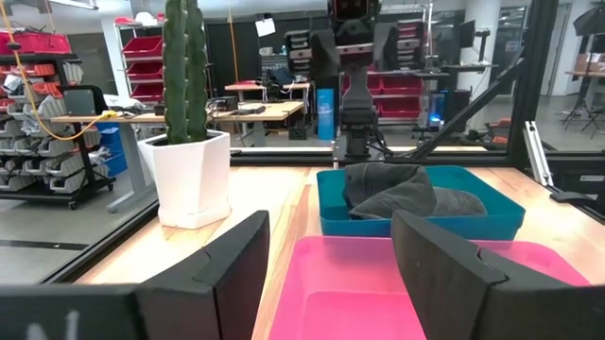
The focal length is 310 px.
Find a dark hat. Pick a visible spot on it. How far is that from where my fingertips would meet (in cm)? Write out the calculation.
Where the fingertips would meet: at (333, 226), depth ≈ 11.0 cm
Dark hat: at (388, 188), depth ≈ 46.3 cm
Forward = object depth − fingertip depth = 46.3 − 11.0 = 35.3 cm
Right of the fingertips ≈ 11.5 cm
Down from the fingertips ≈ 0.4 cm
Straight-line distance = √(forward² + right² + down²) = √(35.3² + 11.5² + 0.4²) = 37.1 cm
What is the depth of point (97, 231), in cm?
233.3
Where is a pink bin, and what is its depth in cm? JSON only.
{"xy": [345, 301], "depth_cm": 34.1}
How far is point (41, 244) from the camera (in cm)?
220.1
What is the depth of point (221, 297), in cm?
6.1
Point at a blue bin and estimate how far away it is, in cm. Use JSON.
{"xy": [494, 227], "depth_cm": 37.7}
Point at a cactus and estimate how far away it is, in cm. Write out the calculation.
Location: (183, 52)
Opposite edges: (164, 72), (204, 71)
Apparent size = √((204 − 164)² + (72 − 71)²) = 40 px
Physical size ≈ 6.0 cm
Depth = focal length × physical size / apparent size = 310 × 6.0 / 40 = 46.5 cm
